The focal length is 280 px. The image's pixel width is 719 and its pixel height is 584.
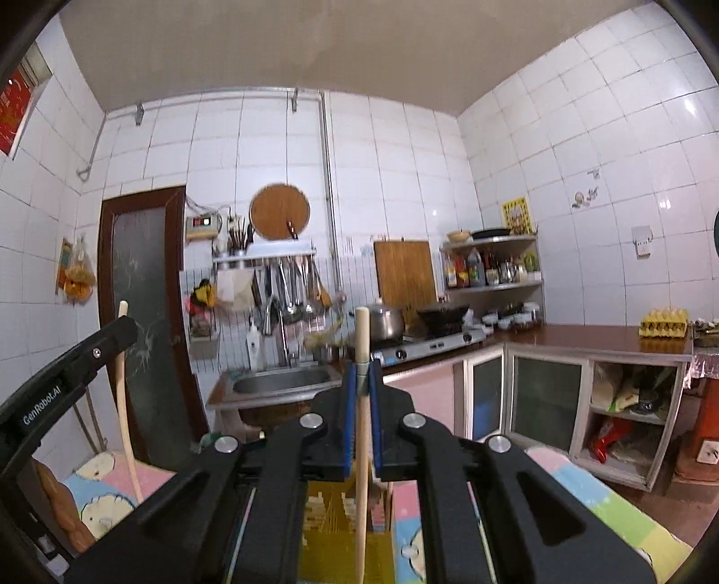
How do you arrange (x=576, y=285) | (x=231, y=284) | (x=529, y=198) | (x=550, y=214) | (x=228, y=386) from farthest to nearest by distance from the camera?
(x=529, y=198) → (x=550, y=214) → (x=576, y=285) → (x=231, y=284) → (x=228, y=386)

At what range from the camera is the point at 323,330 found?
159.8 centimetres

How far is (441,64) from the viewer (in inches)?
57.19

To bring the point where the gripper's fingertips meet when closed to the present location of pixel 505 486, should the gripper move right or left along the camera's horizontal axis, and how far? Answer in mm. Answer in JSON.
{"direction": "right", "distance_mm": 32}

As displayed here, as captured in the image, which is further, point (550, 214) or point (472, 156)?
point (472, 156)

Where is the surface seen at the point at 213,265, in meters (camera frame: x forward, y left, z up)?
(1.423, 0.842, 0.171)

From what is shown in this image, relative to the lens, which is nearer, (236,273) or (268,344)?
(236,273)

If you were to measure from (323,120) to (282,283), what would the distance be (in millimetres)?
1211

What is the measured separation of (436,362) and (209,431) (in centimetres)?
137.3

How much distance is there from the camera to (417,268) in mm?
1873

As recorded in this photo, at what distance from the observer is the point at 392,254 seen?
71.34 inches

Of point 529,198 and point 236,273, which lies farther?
point 529,198

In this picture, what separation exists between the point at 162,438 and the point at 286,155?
2016 mm

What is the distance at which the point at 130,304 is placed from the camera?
123.8 cm

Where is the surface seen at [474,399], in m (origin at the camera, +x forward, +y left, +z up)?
(1.338, -0.617, -0.566)

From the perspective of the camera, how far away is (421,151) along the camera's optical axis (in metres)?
1.997

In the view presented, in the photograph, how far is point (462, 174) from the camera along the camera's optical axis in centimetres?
214.1

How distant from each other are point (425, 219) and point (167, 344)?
1.922 m

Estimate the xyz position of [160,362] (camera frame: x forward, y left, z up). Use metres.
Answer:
(1.296, 1.188, -0.399)

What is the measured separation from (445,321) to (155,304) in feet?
5.499

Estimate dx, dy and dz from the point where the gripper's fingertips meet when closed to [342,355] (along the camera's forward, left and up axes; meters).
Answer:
(1.403, 0.103, -0.303)

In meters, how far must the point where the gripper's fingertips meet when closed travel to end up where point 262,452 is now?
0.070

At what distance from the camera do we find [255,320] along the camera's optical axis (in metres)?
1.464

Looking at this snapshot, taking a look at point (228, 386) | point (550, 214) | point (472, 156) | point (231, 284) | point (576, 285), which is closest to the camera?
point (228, 386)

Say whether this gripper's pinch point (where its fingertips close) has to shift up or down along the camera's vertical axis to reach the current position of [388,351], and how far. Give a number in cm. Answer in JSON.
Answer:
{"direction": "down", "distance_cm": 21.8}

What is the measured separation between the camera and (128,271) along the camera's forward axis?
1238 millimetres

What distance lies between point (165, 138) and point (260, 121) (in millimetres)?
689
